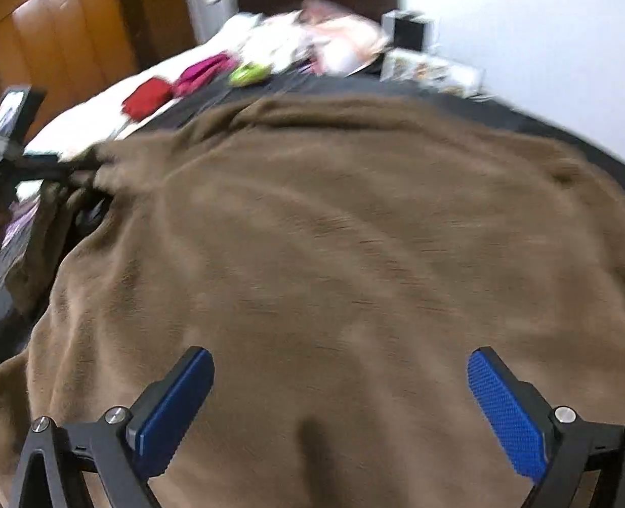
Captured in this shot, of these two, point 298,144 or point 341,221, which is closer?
point 341,221

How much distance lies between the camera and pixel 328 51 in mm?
1005

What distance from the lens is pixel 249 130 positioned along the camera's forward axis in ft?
1.148

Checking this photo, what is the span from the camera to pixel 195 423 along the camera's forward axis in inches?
5.83

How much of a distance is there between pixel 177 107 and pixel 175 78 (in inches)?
36.50

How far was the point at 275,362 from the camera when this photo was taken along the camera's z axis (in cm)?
16.7

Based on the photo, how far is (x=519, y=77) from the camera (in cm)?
68.5

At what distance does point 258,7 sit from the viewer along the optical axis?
1.663 meters

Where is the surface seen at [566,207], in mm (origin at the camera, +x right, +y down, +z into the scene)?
(216, -42, 202)

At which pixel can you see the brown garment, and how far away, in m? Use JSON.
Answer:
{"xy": [360, 215], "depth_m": 0.230}

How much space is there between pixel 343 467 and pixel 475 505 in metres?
0.069

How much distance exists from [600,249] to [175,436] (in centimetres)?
28.8

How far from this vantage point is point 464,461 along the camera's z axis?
113 millimetres

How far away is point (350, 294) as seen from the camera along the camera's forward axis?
188mm

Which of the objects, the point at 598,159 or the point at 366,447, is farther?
the point at 598,159

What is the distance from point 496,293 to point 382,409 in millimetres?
100

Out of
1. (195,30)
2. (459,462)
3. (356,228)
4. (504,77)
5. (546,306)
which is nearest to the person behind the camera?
(459,462)

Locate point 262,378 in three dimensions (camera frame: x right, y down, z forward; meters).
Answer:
(-0.029, 0.068, 0.162)
